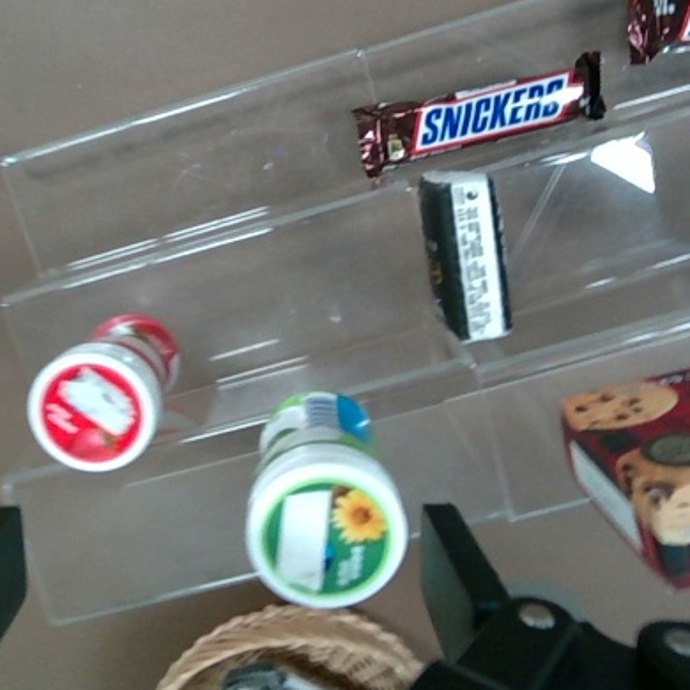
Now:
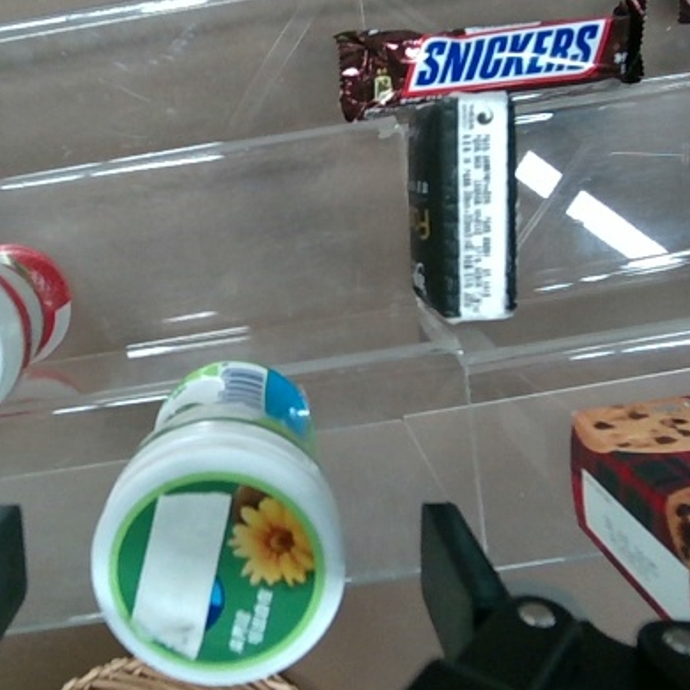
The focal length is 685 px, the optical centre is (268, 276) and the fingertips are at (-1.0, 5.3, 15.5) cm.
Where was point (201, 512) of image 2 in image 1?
[312, 503]
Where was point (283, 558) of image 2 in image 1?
[367, 525]
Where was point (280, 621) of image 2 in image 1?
[369, 564]
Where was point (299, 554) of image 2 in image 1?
[376, 522]
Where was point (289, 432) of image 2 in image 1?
[358, 443]
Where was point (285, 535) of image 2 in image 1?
[366, 511]
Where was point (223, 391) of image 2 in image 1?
[308, 418]
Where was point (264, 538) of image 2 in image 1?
[353, 515]
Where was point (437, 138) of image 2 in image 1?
[439, 213]
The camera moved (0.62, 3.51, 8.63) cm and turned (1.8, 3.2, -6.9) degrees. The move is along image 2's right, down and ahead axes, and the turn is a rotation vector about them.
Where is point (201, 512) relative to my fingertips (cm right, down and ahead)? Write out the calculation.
Match in image 1: (312, 503)
Lens distortion: small
Without the rotation = (312, 503) rotated by (-1.8, -3.2, 6.9) degrees = (245, 528)
Parallax in x = 245 − 201 = 44 px
Pixels from centre = 245 − 268 = -23 px
Depth = (focal length × move right − pixels from centre × move ahead) ÷ parallax = (685 × 0.62 − (-23) × 8.63) ÷ 44 = (424.7 − (-198.49)) ÷ 44 = 623.19 ÷ 44 = 14.2 cm
Right of the camera = (x − centre x) × depth ÷ focal length = (201 − 268) × 14.2 ÷ 685 = -1.4 cm
Down from the camera = (y − centre y) × depth ÷ focal length = (512 − 276) × 14.2 ÷ 685 = 4.9 cm
From the fingertips = (right, down, depth) − fingertips = (-1.4, 4.9, 14.2) − (-1.0, 5.3, 15.5) = (-0.4, -0.4, -1.3) cm
Is that point where the fingertips would close? yes
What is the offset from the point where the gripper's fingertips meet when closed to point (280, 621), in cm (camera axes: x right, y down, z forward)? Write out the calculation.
Match in image 1: (369, 564)
Lens distortion: small
Without the rotation = (369, 564) rotated by (-1.8, -3.2, 6.9) degrees = (295, 596)
Parallax in y = 596 − 621 = -25 px
Pixels from centre = 596 − 276 = 320 px
Depth = (focal length × move down − pixels from centre × move ahead) ÷ parallax = (685 × 3.51 − 320 × 8.63) ÷ (-25) = (2404.35 − 2761.6) ÷ (-25) = -357.25 ÷ (-25) = 14.3 cm
Right of the camera = (x − centre x) × depth ÷ focal length = (280 − 268) × 14.3 ÷ 685 = 0.3 cm
Down from the camera = (y − centre y) × depth ÷ focal length = (621 − 276) × 14.3 ÷ 685 = 7.2 cm
From the fingertips = (right, down, depth) − fingertips = (0.3, 7.2, 14.3) − (-1.0, 5.3, 15.5) = (1.3, 1.9, -1.2) cm
Is that point where the fingertips would close? no
